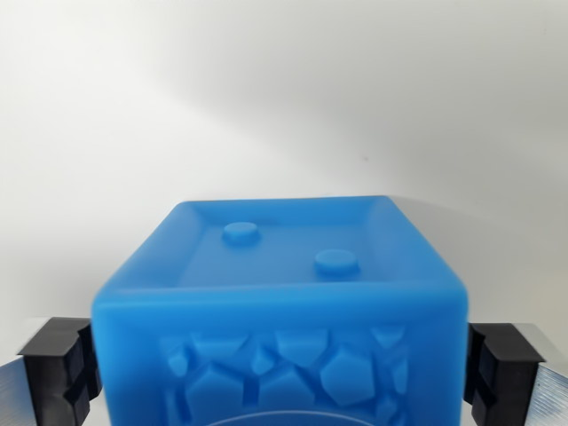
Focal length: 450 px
| direct distance point [173, 160]–point [506, 189] (cm) | 8.3 |
| point [471, 175] / point [170, 91] distance (cm) | 7.5 |
| point [156, 53] distance from lens (cm) | 10.4 |
